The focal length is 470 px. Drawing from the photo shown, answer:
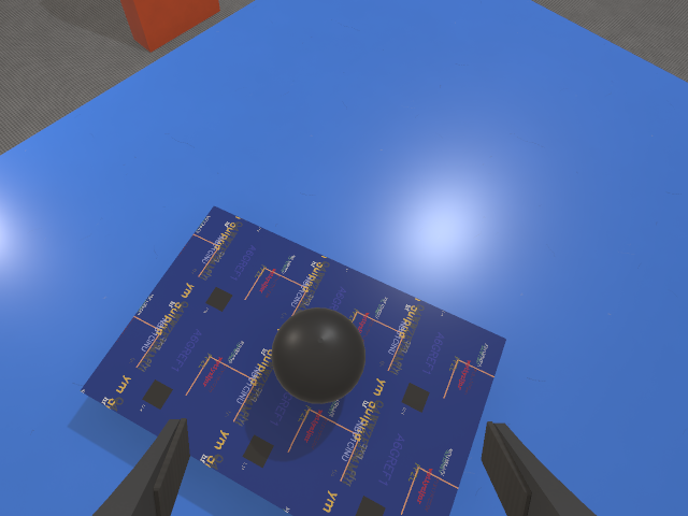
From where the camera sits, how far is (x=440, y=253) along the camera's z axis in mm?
388

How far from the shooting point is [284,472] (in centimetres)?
27.9

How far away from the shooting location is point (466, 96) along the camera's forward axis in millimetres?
472

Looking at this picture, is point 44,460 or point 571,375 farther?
point 571,375

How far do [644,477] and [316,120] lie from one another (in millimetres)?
369

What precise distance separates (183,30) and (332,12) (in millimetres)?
1273

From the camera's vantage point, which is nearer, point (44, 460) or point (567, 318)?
point (44, 460)

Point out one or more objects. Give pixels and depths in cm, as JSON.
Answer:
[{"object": "ball", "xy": [318, 355], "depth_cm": 25.7}, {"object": "book", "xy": [274, 433], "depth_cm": 28.9}]

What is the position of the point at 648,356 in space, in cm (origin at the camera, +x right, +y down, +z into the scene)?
(22.0, 7.1, 36.3)

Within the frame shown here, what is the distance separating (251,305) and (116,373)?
0.319ft

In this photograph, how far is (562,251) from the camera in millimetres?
399

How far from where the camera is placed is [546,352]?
0.357 metres

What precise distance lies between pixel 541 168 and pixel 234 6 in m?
1.566

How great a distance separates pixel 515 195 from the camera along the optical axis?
1.381 feet

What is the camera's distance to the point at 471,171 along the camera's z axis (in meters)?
0.429

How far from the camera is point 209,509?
0.288 m

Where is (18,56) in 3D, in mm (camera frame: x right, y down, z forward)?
(-1064, -660, 1463)
